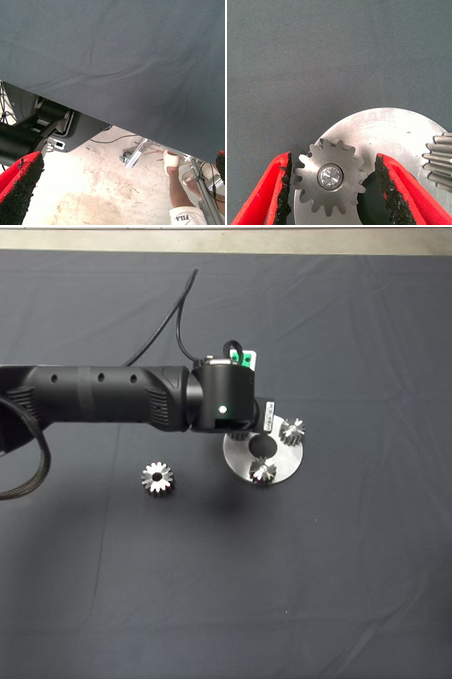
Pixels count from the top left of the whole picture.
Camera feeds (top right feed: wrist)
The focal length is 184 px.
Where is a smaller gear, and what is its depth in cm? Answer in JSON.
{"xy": [329, 176], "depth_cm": 9.5}
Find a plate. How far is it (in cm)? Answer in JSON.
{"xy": [389, 131], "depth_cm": 13.8}
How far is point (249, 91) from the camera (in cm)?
13.9
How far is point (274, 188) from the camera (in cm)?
7.3
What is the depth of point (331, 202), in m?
0.094
